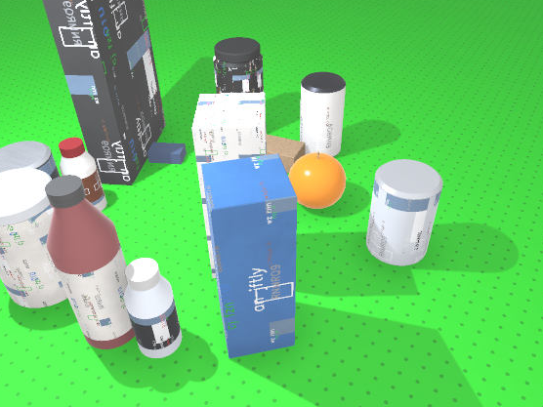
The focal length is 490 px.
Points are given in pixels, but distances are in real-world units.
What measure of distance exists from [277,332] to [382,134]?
0.46 m

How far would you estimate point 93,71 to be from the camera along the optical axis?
0.61 m

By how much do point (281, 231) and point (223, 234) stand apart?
49 millimetres

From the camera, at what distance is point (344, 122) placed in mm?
859

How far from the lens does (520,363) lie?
48.5cm

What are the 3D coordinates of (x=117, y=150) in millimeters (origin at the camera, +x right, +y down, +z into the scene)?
(-218, -75, 687)

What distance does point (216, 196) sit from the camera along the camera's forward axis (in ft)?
1.25

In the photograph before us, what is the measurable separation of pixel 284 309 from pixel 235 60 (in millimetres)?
415

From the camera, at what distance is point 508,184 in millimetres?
709

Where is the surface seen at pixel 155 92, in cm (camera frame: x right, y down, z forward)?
(-19.1, -18.4, 79.9)

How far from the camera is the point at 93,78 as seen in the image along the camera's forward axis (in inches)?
24.37

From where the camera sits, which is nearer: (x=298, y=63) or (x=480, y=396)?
(x=480, y=396)

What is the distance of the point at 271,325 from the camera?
475 millimetres

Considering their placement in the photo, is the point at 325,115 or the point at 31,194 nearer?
the point at 31,194

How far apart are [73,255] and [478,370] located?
0.40 meters

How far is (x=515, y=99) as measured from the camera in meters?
0.91
